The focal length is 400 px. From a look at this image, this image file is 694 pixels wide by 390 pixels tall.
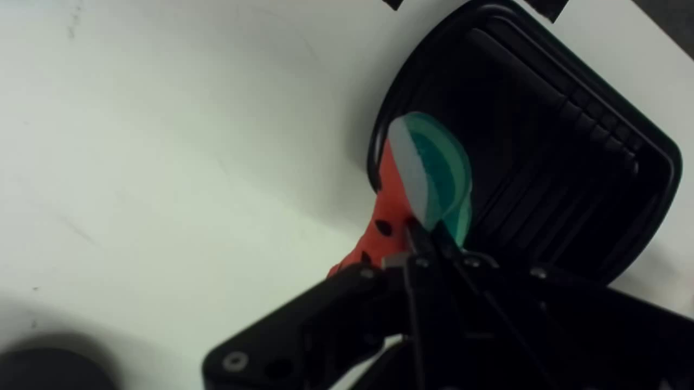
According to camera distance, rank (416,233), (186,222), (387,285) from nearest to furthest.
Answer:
(387,285) → (416,233) → (186,222)

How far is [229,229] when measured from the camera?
0.957ft

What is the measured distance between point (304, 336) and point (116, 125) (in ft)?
0.756

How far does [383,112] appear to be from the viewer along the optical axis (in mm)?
265

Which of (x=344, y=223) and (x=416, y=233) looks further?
(x=344, y=223)

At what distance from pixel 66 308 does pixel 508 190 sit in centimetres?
34.3

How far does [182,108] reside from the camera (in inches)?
10.35

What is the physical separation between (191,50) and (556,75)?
0.822 feet

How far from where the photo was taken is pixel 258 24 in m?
0.257

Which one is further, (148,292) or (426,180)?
(148,292)

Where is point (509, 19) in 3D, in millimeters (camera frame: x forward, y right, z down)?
(259, 105, -115)

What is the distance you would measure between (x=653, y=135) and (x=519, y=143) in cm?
9.4

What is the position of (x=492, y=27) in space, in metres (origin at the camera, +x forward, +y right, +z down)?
(0.269, 0.097, -0.114)

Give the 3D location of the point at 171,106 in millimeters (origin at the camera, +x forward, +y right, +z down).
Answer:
(261, -116, -58)

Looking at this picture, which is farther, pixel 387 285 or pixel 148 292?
pixel 148 292

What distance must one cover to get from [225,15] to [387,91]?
11.7 centimetres

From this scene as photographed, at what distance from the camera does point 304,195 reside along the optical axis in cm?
29.4

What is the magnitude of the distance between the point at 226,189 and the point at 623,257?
0.316 meters

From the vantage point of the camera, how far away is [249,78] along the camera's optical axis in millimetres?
265

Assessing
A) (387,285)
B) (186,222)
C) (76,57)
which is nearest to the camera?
(387,285)

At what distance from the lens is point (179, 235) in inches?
11.27

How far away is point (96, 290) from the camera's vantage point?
0.942 ft

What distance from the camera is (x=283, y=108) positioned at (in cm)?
27.4
